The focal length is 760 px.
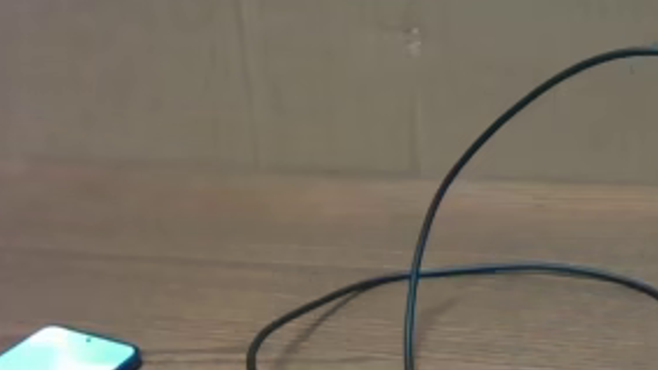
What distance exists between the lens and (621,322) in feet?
1.374

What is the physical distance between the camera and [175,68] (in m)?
0.700

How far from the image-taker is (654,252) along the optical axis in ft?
1.597

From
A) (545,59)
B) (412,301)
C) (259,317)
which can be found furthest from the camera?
(545,59)

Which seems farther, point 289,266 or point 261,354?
point 289,266

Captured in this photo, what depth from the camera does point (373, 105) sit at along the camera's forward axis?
2.120 feet

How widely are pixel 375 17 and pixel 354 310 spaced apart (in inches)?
10.20

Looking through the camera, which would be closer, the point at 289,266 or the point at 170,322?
the point at 170,322

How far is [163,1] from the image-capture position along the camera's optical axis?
0.680 metres

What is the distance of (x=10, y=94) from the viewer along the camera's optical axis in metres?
0.771

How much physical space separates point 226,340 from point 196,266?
0.338 ft

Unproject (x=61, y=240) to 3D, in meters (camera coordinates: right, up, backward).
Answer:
(-0.194, -0.043, -0.614)

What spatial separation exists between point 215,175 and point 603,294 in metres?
0.377

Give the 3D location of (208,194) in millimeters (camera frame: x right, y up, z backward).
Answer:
(-96, -8, -665)

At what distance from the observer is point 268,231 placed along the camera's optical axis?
1.936ft

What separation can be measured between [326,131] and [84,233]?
0.673ft

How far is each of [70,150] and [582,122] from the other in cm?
47.7

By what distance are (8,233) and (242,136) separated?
197 mm

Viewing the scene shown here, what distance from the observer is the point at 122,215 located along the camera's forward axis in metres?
0.648

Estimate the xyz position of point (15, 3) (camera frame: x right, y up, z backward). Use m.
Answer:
(-0.266, 0.157, -0.732)

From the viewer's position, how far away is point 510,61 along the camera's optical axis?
590 millimetres

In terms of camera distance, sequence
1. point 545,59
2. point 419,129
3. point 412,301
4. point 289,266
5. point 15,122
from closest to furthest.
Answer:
point 412,301
point 289,266
point 545,59
point 419,129
point 15,122

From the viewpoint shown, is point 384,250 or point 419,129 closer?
point 384,250
